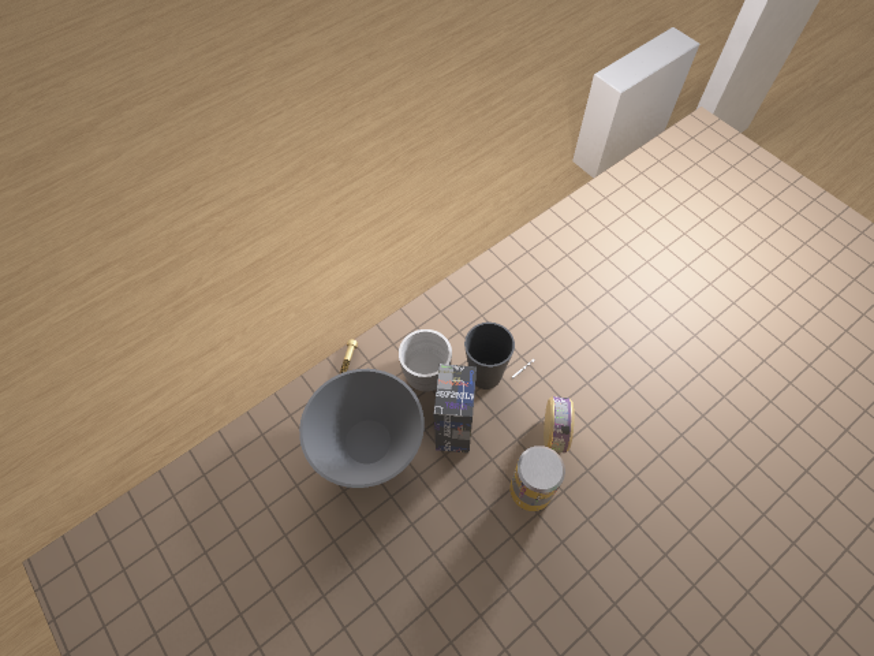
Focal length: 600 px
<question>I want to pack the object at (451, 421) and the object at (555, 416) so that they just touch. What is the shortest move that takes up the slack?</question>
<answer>~11.7 centimeters</answer>
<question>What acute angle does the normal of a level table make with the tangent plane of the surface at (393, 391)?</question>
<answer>~33°</answer>
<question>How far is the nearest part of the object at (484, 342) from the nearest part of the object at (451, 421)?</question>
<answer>~2.7 centimeters</answer>
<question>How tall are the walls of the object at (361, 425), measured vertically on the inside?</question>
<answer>~7.8 centimeters</answer>
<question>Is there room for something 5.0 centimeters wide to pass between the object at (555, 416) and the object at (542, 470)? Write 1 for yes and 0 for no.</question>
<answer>0</answer>
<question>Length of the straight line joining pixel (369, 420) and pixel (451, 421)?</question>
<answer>~19.8 centimeters</answer>
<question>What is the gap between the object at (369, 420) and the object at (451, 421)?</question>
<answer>~1.7 centimeters</answer>
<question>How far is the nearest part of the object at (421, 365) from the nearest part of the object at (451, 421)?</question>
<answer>~1.1 centimeters</answer>
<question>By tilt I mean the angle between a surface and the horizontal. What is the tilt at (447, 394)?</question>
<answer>~0°</answer>
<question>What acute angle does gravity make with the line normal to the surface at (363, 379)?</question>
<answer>~57°</answer>
